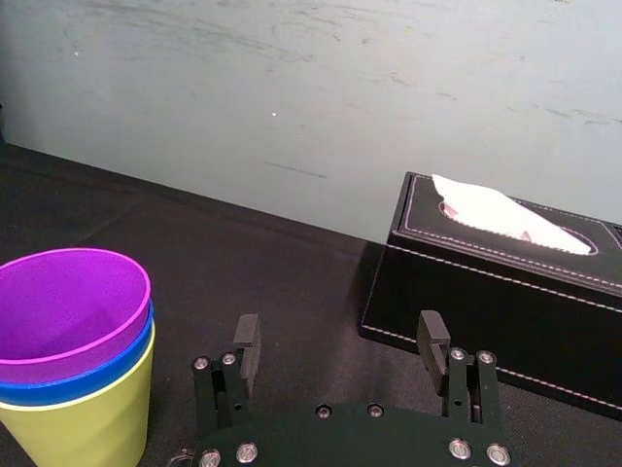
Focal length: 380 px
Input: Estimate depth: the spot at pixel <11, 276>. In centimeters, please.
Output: 15.4 centimeters or so.
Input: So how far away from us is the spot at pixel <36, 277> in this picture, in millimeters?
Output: Depth: 163 millimeters.
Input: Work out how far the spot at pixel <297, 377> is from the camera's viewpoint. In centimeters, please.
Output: I'd say 25.6 centimeters.
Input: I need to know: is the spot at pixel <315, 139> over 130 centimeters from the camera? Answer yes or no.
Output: no
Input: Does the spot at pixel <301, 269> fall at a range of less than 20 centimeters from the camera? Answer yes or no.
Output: no
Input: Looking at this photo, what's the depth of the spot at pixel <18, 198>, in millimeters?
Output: Depth: 386 millimeters.
